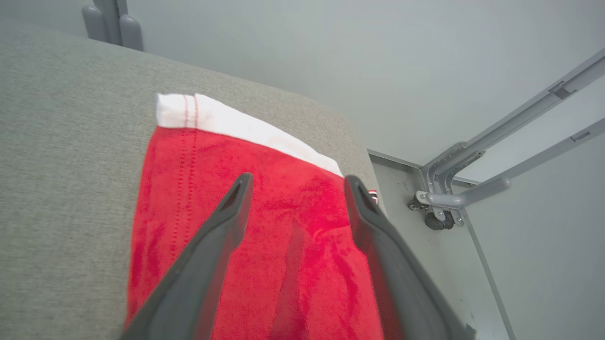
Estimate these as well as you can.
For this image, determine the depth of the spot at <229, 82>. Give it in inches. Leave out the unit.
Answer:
11.1
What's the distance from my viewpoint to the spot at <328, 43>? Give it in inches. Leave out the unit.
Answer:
20.7
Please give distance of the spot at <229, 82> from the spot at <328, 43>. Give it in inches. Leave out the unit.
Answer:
13.3
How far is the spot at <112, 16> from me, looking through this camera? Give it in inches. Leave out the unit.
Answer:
17.6
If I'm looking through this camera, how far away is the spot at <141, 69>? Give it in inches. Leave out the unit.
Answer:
9.3
